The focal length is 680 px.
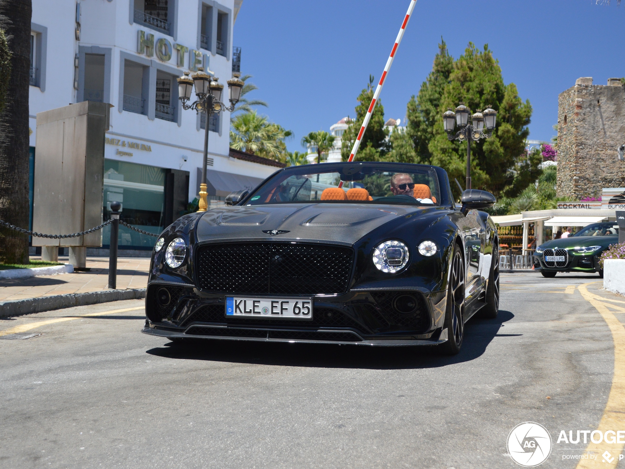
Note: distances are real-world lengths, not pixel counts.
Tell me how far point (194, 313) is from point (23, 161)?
7.74m

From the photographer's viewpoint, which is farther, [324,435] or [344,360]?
[344,360]

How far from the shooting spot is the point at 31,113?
1982 centimetres

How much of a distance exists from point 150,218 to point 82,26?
6.94 metres

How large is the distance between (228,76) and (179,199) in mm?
5944

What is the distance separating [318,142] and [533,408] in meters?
57.5

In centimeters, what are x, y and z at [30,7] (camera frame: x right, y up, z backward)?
(-445, 358, -1072)

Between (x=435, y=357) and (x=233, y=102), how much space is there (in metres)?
14.4

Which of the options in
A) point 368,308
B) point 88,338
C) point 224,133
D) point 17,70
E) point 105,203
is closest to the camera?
point 368,308

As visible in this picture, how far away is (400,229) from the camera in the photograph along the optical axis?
402 centimetres

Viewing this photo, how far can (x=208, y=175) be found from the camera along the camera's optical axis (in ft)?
88.8

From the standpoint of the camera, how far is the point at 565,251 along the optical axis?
1683cm

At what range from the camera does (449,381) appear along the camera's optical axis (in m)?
3.58

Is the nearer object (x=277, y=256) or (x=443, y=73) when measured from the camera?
(x=277, y=256)

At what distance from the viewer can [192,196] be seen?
86.9 feet

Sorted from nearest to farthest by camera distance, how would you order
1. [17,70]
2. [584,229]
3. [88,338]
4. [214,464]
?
[214,464], [88,338], [17,70], [584,229]

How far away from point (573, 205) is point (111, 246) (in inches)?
1543

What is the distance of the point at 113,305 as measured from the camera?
25.0 ft

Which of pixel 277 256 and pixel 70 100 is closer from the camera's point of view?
pixel 277 256

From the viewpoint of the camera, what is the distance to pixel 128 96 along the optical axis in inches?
941

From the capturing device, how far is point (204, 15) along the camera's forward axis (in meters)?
27.5

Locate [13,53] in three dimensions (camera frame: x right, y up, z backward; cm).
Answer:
(-452, 274, -1027)

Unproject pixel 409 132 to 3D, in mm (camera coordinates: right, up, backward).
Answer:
(5180, 5439, -36124)
